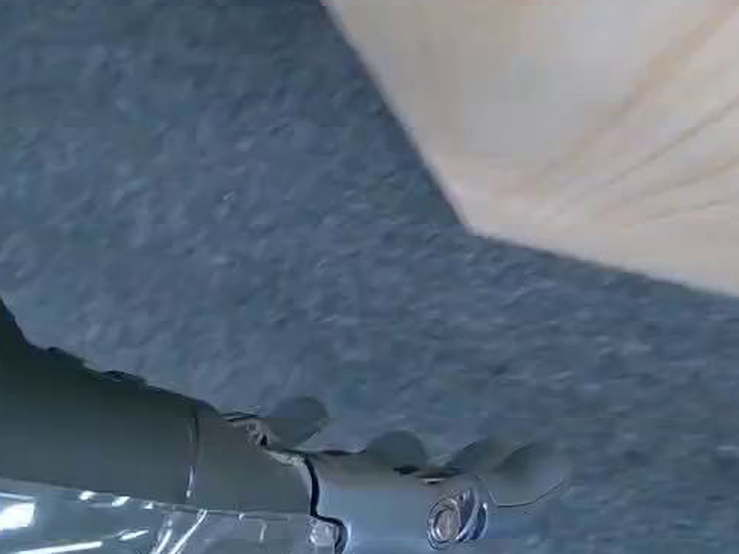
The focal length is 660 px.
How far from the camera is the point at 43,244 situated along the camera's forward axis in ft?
3.050

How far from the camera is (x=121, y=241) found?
91.3 cm

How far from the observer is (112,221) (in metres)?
0.915

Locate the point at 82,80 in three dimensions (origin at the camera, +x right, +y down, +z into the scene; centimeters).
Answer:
(-39.3, -26.9, 91.6)

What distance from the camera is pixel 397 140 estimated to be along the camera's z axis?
850mm

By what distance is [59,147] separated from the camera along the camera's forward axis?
36.35 inches

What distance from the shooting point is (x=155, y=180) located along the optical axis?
904 mm

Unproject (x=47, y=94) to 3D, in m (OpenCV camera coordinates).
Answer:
(-0.443, -0.252, 0.923)

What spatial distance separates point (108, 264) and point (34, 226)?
121 mm

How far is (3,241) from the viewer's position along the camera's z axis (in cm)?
93.8

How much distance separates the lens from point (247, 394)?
0.891 metres

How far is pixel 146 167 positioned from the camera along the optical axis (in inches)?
35.67

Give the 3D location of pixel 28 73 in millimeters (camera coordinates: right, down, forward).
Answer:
(-472, -282, 926)
